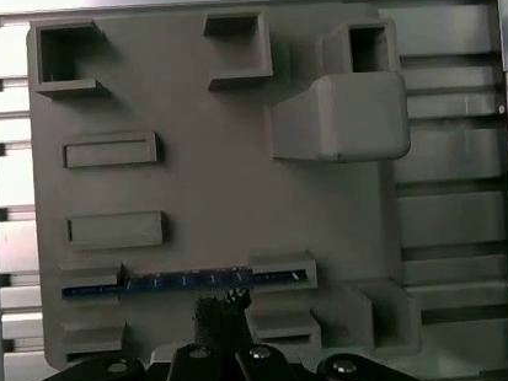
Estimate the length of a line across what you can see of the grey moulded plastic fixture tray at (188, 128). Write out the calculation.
True size ≈ 21.4 cm
Edges: (36, 196), (390, 176)
Size in the image = √((390 - 36)² + (196 - 176)²) = 355 px
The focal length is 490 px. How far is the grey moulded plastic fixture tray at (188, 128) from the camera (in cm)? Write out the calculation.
Depth = focal length × true size / size in the image = 490 × 21.4 / 355 = 29.5 cm
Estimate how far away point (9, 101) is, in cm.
29.9
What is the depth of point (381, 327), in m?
0.267
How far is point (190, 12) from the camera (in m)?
0.296
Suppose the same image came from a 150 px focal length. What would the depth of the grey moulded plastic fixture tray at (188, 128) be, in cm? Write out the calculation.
Depth = focal length × true size / size in the image = 150 × 21.4 / 355 = 9.0 cm
